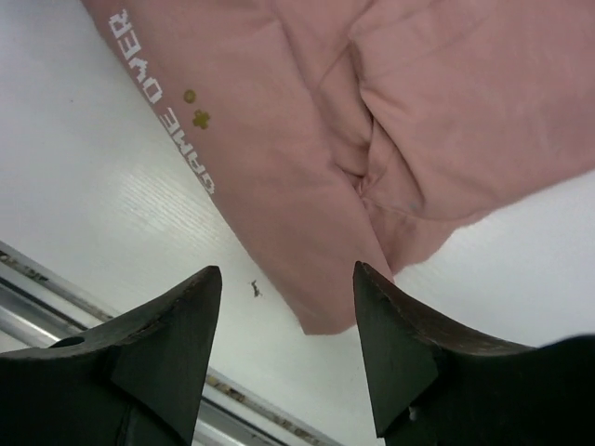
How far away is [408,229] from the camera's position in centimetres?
23.4

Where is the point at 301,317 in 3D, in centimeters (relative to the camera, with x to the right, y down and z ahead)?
(0.2, 6.3, 25.2)

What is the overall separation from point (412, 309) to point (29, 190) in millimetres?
266

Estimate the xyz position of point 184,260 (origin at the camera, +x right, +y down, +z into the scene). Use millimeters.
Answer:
(-80, 24, 257)

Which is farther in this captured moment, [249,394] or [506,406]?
[249,394]

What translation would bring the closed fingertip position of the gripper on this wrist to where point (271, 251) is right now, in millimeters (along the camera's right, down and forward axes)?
(-13, -3, 85)

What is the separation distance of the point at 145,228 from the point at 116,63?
10.9 centimetres

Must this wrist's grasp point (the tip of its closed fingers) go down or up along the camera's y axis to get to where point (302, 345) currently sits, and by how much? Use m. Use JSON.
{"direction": "down", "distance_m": 0.068}

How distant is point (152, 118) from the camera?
24.3cm

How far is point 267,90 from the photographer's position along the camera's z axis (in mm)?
208

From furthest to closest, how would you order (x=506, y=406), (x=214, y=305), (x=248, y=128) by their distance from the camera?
(x=248, y=128), (x=214, y=305), (x=506, y=406)

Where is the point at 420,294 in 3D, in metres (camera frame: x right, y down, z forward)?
(0.087, 0.049, 0.263)

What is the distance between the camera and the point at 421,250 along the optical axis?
23.9 centimetres

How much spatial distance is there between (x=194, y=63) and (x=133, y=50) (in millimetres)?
39

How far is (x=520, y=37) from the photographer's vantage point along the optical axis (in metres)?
0.227

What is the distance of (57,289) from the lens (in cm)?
25.9

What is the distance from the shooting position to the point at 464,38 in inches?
8.88

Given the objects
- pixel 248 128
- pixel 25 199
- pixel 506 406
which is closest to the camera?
pixel 506 406

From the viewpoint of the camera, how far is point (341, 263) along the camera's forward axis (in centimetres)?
23.2

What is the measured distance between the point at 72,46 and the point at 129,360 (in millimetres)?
244

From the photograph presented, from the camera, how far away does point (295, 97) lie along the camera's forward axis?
211mm

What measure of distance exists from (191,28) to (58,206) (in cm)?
15.1

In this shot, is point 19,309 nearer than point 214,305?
No

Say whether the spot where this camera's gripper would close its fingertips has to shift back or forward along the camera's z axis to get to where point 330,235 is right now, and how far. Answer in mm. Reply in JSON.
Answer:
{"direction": "forward", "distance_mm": 82}

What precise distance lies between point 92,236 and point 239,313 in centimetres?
11.6

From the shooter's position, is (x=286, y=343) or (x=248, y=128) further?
(x=286, y=343)

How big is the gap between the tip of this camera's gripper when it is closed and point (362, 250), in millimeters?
92
